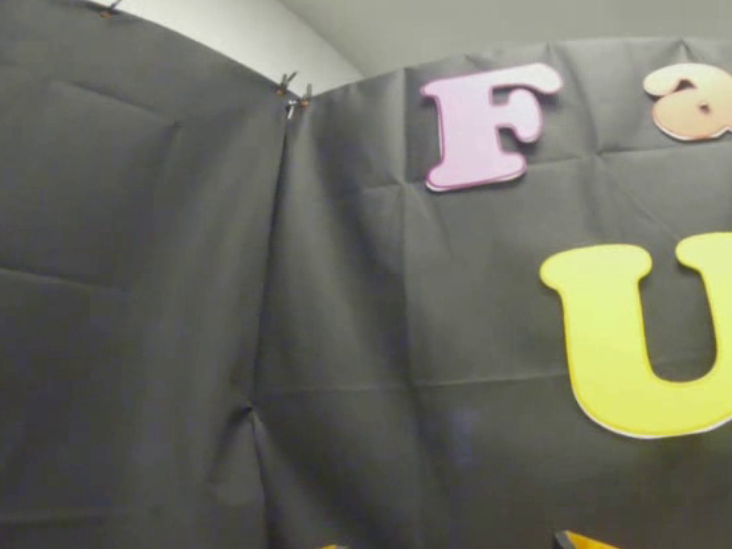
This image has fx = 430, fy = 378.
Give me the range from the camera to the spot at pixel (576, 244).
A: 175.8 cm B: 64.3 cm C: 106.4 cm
B
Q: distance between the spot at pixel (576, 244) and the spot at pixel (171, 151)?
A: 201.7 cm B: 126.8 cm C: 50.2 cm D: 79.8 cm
D
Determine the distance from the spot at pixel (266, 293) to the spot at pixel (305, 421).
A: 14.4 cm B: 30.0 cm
B
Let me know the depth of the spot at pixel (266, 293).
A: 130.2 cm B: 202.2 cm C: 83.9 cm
C
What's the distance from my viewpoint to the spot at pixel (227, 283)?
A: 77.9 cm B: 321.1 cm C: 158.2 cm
A
